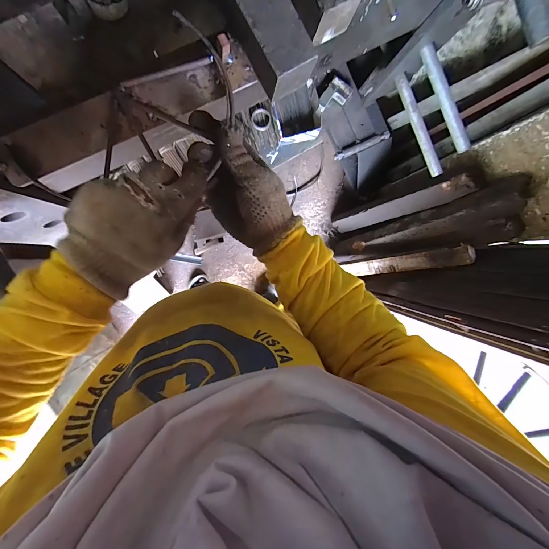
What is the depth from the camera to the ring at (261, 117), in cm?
86.5
